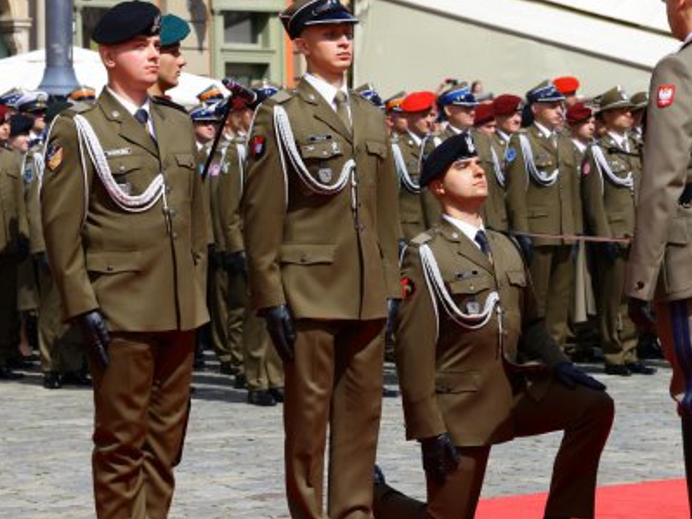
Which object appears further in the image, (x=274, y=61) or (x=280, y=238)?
(x=274, y=61)

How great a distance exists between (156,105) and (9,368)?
973 cm

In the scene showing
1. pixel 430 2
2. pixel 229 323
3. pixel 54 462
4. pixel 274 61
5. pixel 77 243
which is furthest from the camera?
pixel 274 61

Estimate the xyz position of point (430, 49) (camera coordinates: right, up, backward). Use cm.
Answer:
(86, 212, -2462)

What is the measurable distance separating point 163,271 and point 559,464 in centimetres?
177

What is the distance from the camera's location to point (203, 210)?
327 inches

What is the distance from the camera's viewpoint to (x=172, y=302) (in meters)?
8.03

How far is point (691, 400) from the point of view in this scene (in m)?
8.06

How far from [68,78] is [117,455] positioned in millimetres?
11007

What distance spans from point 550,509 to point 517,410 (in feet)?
1.32

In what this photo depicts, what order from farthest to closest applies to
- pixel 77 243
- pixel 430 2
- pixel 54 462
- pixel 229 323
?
pixel 430 2 → pixel 229 323 → pixel 54 462 → pixel 77 243

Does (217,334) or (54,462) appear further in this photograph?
(217,334)

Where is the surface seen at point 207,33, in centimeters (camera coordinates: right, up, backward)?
(-183, 298, -3220)

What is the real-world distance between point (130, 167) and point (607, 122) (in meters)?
9.94

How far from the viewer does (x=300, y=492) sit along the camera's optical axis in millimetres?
8244

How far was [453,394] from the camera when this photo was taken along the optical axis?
8.90 meters

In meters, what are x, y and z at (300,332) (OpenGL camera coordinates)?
(-0.15, -0.25, -8.26)

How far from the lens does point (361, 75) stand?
24.5 m

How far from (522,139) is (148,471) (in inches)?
386

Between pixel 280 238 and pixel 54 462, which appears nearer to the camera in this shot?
pixel 280 238

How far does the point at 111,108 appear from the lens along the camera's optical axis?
26.5 feet

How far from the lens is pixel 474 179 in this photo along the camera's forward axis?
9008 millimetres

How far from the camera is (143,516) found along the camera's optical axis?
8039 millimetres
